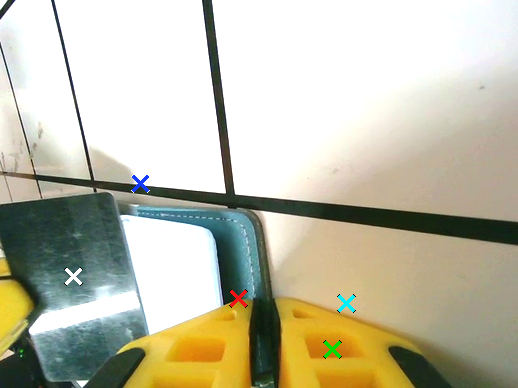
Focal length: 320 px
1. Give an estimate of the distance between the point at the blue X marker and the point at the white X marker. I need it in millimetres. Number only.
50
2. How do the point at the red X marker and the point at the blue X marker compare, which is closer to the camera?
point at the red X marker
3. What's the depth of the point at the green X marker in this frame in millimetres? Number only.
72
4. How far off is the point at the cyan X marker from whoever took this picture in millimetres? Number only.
76
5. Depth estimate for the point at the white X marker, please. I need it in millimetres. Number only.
134
